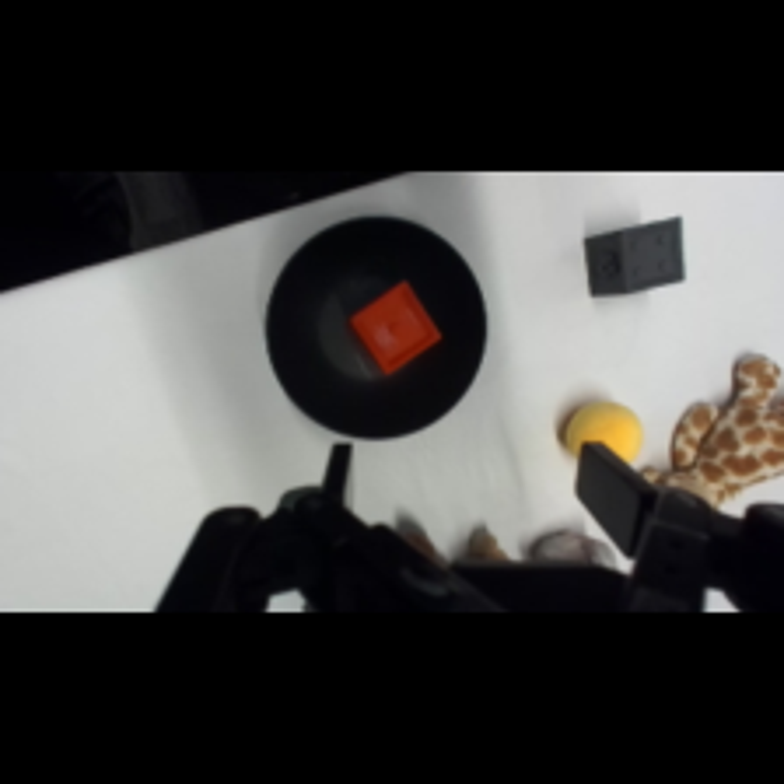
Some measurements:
nearer the camera, the giraffe or the bowl:
The bowl
est. distance the giraffe at (x=736, y=428) to the bowl at (x=320, y=274):
43 centimeters
the bowl breadth:
18 centimeters
